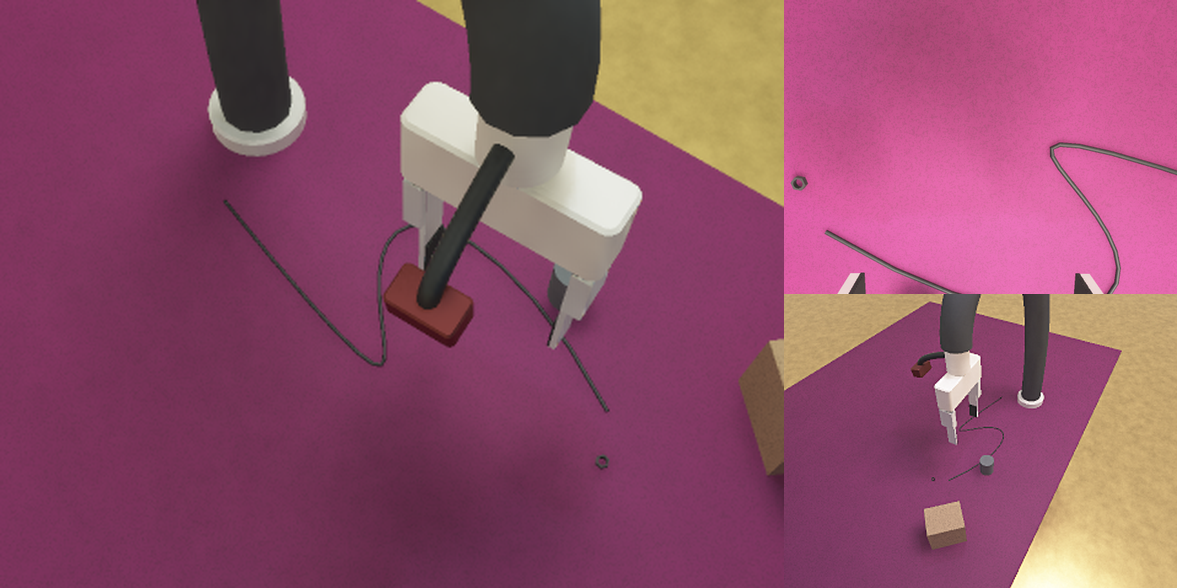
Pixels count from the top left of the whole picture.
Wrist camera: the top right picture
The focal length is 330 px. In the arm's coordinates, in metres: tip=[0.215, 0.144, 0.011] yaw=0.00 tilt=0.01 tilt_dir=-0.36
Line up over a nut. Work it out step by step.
Nut: pixel (795, 185)
Where the gripper would land: (967, 220)
Gap right in the picture ≈ -0.131 m
Gap up in the picture ≈ 0.030 m
Picture right, in the arm's axes = (cos(yaw), sin(yaw)) = (cos(0.00), sin(0.00)) = (1.000, 0.000)
Picture up, in the arm's axes = (-sin(yaw), cos(yaw)) = (0.000, 1.000)
Move = gap right × picture right + gap up × picture up = -0.131 × (1.000, 0.000) + 0.030 × (0.000, 1.000) = (-0.131, 0.030) m
Target = tip + move = (0.215, 0.144) + (-0.131, 0.030) = (0.084, 0.174) m
Length of the move = √((-0.131)² + 0.030²) = 0.134 m
Lined up already (within 0.02 m)? 0.134 ≥ 0.02, so no
